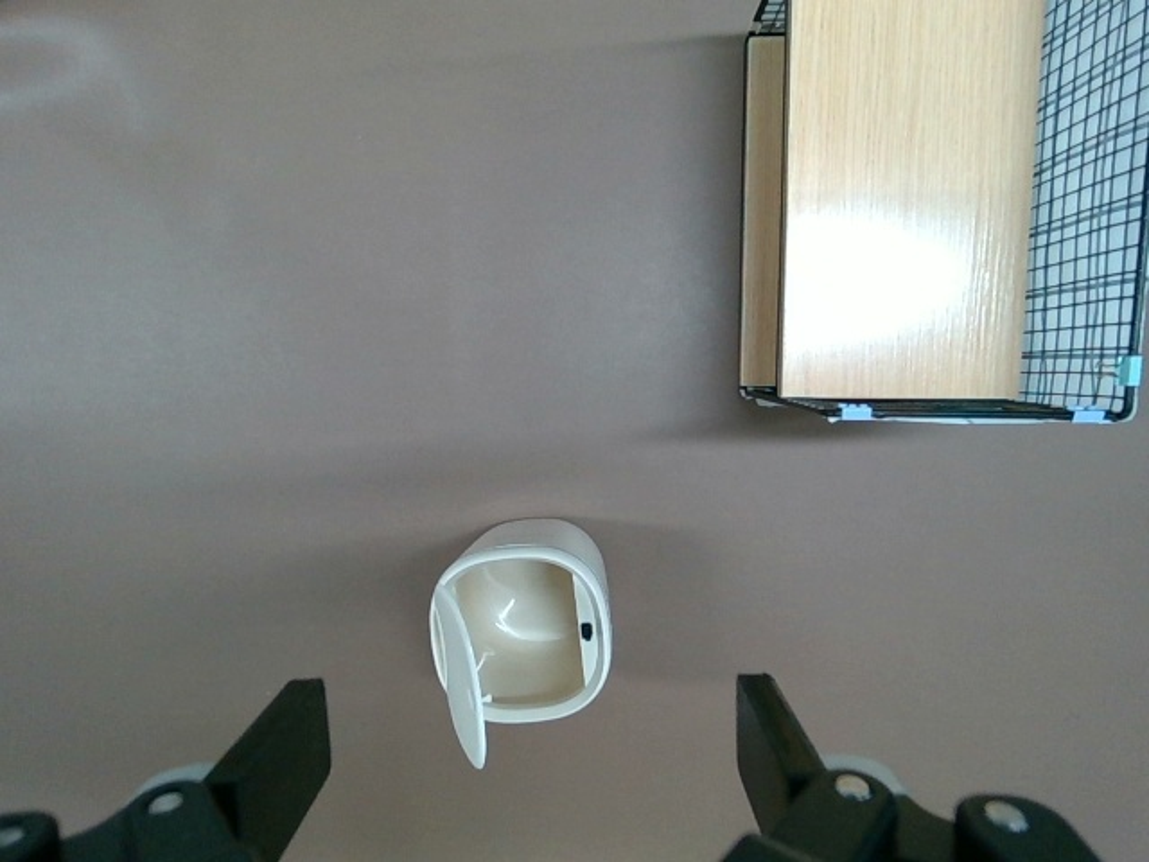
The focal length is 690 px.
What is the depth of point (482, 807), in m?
0.671
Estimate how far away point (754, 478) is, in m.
0.626
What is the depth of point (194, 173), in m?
0.625
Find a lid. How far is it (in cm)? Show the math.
Location: (473, 737)
Opposite edges: (448, 590), (473, 764)
Span in the image = sqrt((473 - 448)^2 + (764 - 590)^2) = 176 px
Physical span: about 12.1 cm
Distance from the camera = focal length * physical span / span in the image = 690 * 12.1 / 176 = 47.4 cm
